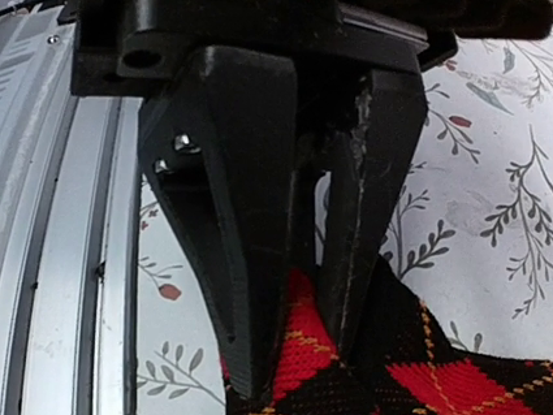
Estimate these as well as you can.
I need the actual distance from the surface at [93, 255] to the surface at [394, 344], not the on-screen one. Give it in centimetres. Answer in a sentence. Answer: Taking depth into account, the surface at [93, 255] and the surface at [394, 344] are 11.7 cm apart.
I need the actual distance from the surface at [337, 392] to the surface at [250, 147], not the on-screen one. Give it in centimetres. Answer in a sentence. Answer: Taking depth into account, the surface at [337, 392] and the surface at [250, 147] are 5.6 cm apart.
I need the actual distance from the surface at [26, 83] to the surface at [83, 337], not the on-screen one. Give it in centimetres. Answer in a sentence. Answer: Taking depth into account, the surface at [26, 83] and the surface at [83, 337] are 19.5 cm apart.
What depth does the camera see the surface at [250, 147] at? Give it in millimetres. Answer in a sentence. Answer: The distance between the lens and the surface at [250, 147] is 83 mm.
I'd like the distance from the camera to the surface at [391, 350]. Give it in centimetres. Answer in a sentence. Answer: In this image, the depth of the surface at [391, 350] is roughly 11.0 cm.
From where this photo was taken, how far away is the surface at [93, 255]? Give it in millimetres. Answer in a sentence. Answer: From the viewpoint of this photo, the surface at [93, 255] is 163 mm away.
